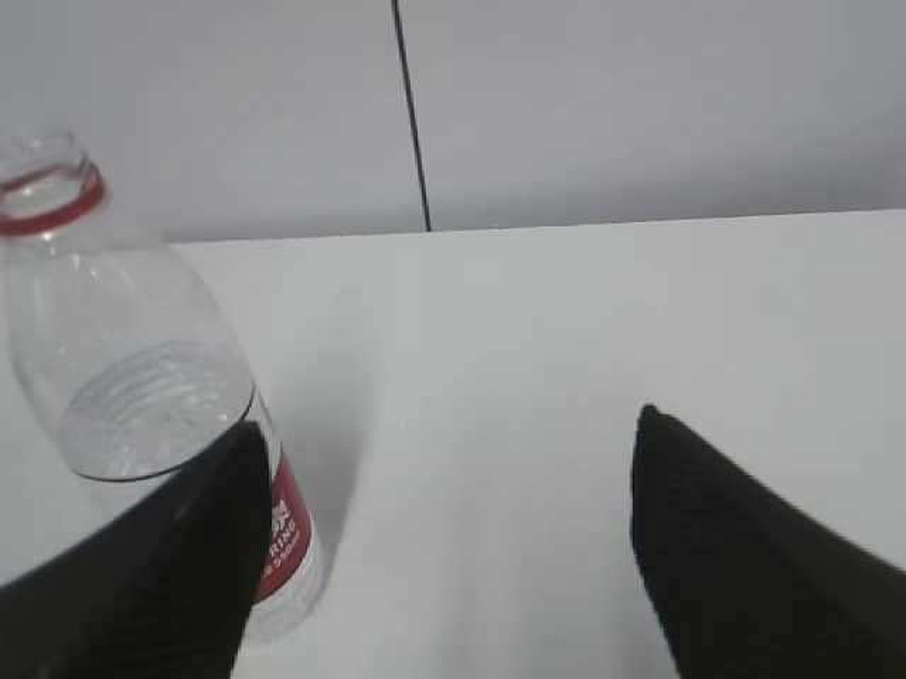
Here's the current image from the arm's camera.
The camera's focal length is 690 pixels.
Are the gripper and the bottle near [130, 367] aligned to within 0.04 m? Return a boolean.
false

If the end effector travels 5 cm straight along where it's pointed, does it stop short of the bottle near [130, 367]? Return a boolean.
true

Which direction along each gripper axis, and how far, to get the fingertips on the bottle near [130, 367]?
left 0.092 m, down 0.025 m, forward 0.082 m

